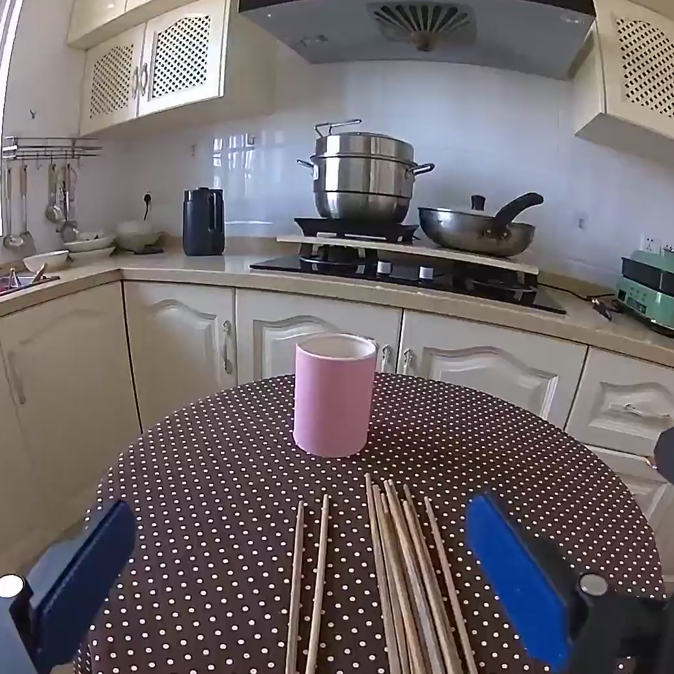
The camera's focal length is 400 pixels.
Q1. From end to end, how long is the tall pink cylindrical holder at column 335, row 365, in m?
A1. 0.134 m.

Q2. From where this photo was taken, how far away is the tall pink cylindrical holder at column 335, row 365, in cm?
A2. 37.2 cm.

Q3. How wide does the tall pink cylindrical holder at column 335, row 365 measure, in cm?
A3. 7.8 cm.

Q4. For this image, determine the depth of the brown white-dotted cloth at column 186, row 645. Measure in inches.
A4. 8.3 in.

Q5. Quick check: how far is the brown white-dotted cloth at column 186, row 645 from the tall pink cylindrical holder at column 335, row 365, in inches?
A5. 10.5 in.

